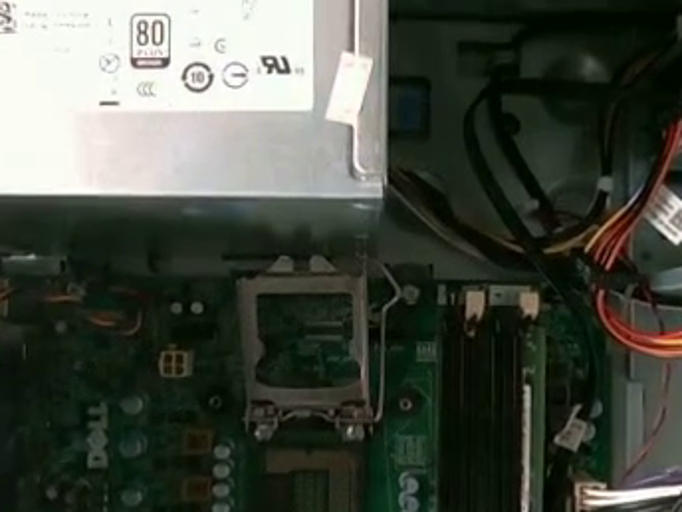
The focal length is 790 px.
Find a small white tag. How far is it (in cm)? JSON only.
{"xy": [351, 82], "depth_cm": 17.1}
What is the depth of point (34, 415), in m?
0.31
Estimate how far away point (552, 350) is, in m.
0.31
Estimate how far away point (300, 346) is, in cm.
31.2
